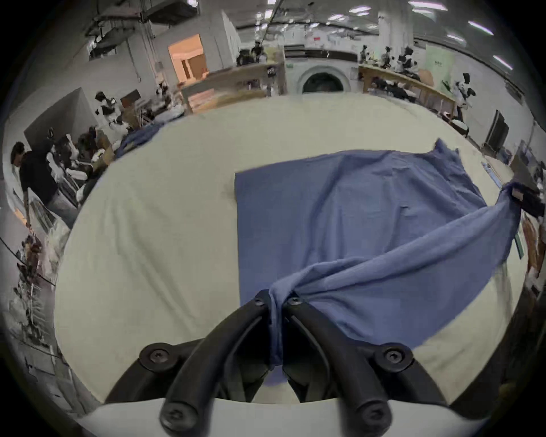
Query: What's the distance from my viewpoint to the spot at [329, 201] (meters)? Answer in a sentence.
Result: The spot at [329, 201] has a depth from the camera of 0.217 m.
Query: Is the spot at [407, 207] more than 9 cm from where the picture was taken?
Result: yes
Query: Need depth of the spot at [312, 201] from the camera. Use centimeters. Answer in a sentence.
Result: The camera sees the spot at [312, 201] at a depth of 21.5 cm.
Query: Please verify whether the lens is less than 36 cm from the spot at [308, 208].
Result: yes
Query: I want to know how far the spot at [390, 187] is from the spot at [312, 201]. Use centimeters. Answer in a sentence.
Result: Going straight from the spot at [390, 187] to the spot at [312, 201] covers 14.1 cm.
